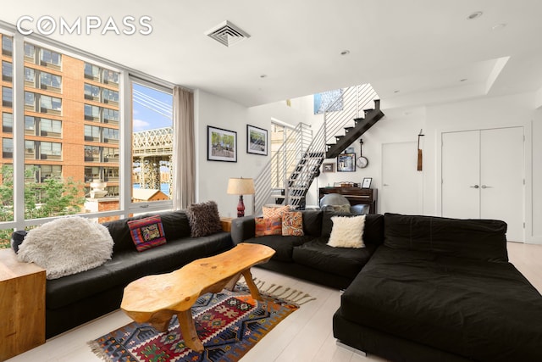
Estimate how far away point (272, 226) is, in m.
3.498
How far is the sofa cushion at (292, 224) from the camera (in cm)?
343.6
